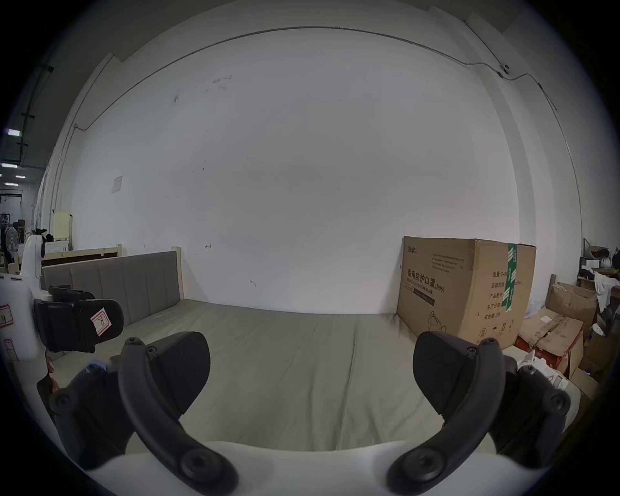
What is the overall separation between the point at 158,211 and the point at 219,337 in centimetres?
113.3

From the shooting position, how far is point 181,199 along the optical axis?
1101 mm

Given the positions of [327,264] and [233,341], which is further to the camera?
[327,264]

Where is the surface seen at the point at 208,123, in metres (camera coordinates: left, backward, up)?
(0.785, -1.057, 0.959)

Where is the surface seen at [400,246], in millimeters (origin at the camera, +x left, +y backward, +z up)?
(-562, -1046, 13)

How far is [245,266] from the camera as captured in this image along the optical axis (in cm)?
110.3

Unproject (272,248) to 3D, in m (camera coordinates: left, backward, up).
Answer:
(0.224, -1.087, -0.001)

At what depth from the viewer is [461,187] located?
0.971 meters

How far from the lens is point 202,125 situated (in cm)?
106.0

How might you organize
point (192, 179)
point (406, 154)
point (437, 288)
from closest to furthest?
point (437, 288) → point (406, 154) → point (192, 179)

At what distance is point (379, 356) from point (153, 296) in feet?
4.080

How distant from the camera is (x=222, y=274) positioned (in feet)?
3.656

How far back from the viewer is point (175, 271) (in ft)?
3.441

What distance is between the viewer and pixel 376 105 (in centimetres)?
98.2

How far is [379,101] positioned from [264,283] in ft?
4.895

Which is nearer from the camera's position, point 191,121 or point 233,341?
point 233,341

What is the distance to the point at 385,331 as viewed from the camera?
83.1cm

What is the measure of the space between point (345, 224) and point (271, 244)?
45.7 centimetres

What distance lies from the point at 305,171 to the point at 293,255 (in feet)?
1.690

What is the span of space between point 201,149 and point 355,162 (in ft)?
3.594

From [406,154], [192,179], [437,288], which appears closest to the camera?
[437,288]

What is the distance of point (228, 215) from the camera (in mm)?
1089
